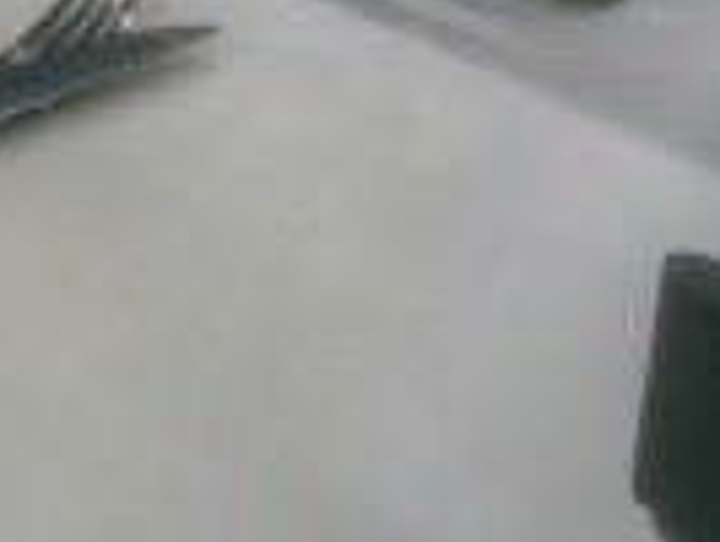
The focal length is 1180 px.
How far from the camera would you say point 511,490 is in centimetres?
19.3

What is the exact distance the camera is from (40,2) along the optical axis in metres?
0.270

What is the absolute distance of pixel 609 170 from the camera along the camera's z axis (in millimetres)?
231

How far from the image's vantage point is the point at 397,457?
0.197 meters

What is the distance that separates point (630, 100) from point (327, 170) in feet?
0.201

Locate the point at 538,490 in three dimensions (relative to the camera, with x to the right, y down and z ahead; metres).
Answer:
(0.027, 0.034, 0.193)

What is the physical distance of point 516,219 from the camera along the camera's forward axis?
22.6 cm

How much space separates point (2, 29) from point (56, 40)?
1.9 cm

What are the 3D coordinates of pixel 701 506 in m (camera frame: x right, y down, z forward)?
(0.026, 0.018, 0.097)

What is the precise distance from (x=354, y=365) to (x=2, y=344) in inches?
2.56

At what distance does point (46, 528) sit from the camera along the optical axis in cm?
19.1

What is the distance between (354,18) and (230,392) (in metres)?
0.097

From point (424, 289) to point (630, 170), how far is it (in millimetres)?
47

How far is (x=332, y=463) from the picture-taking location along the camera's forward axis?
0.645 feet

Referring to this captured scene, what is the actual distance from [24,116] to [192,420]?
8.6 centimetres

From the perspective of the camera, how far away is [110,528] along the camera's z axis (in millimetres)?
191

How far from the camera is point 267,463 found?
19.7 centimetres

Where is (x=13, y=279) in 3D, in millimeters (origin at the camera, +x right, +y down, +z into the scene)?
(-67, 2, 221)
